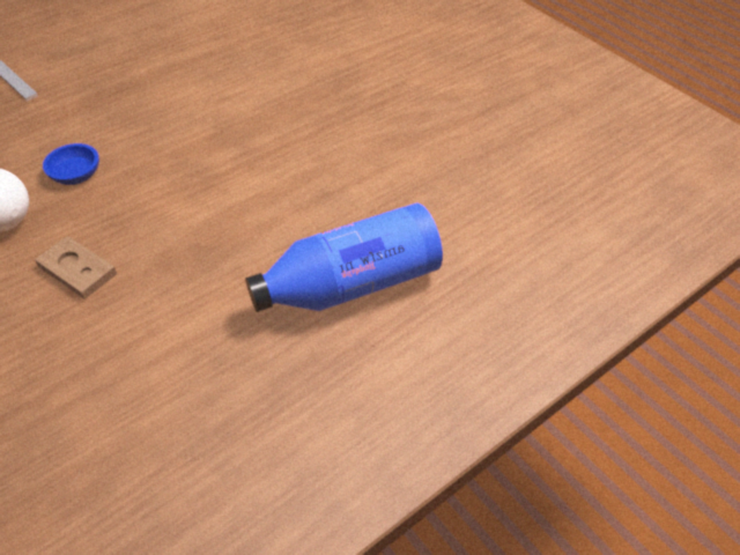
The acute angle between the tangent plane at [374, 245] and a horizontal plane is 26°.
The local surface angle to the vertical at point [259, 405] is 90°.
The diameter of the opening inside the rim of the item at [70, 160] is 4.6 cm.
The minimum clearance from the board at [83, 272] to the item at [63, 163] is 7.3 cm.
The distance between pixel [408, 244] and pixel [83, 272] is 28.8 cm.
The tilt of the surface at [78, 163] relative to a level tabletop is 1°.
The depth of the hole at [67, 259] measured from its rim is 0.6 cm.
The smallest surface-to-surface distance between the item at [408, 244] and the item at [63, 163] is 23.1 cm.
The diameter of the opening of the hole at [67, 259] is 1.8 cm.
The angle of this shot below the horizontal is 50°.
